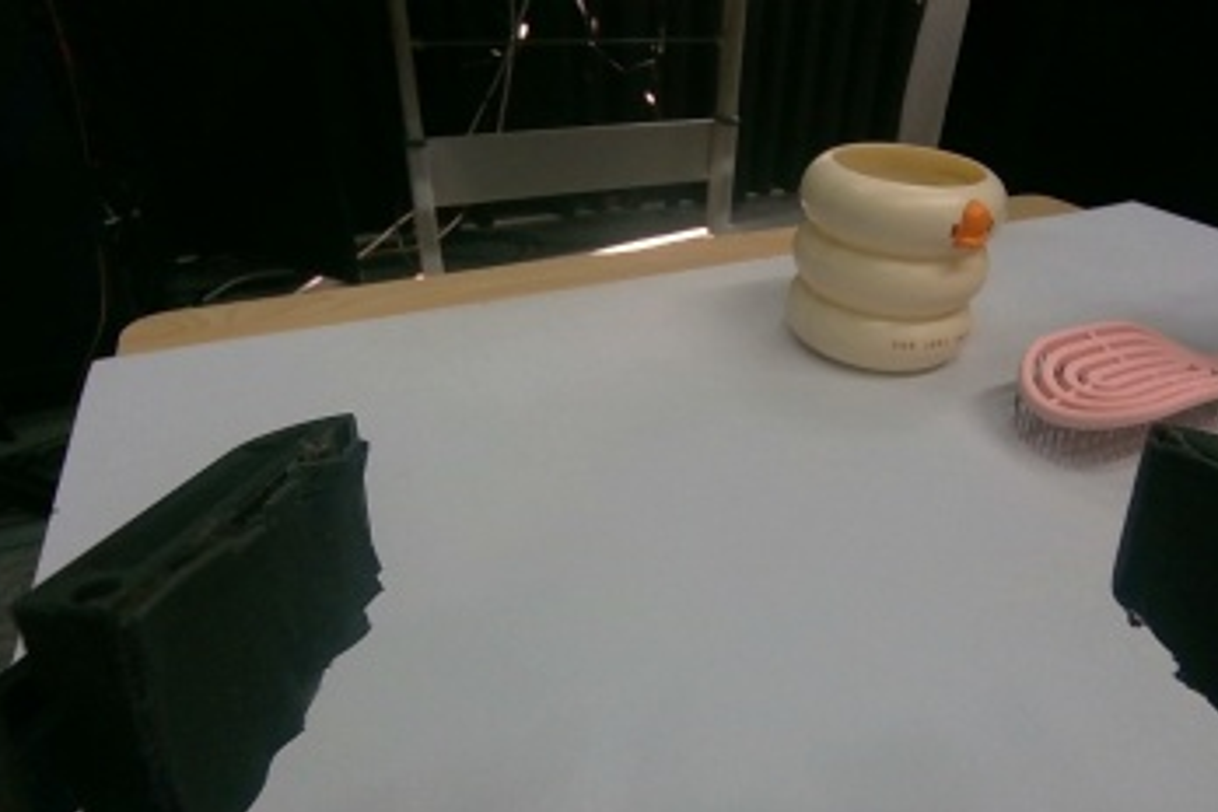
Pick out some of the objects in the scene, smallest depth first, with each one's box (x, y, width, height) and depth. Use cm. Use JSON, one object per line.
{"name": "cream ceramic cup", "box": [802, 144, 206, 115], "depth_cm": 35.8}
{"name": "cream ceramic cup", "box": [791, 220, 199, 98], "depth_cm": 37.5}
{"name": "cream ceramic cup", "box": [784, 276, 189, 98], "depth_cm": 39.2}
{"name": "metal frame", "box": [388, 0, 358, 273], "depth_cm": 184.6}

